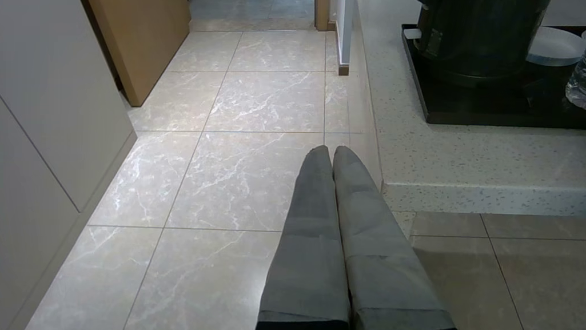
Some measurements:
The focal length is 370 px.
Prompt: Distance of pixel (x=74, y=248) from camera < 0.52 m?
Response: No

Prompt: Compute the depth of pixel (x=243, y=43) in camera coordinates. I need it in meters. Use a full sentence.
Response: The distance between the camera and pixel (x=243, y=43) comes out to 2.050 m.

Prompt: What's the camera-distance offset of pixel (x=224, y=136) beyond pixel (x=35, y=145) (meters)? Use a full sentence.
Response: Measured from the camera, pixel (x=224, y=136) sits behind pixel (x=35, y=145) by 0.488 m.

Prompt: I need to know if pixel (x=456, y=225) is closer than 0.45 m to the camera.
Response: No

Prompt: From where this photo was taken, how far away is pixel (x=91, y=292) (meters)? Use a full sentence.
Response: The distance from the camera to pixel (x=91, y=292) is 1.053 m.

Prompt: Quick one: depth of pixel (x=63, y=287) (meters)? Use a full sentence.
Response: From where the picture was taken, pixel (x=63, y=287) is about 1.067 m away.

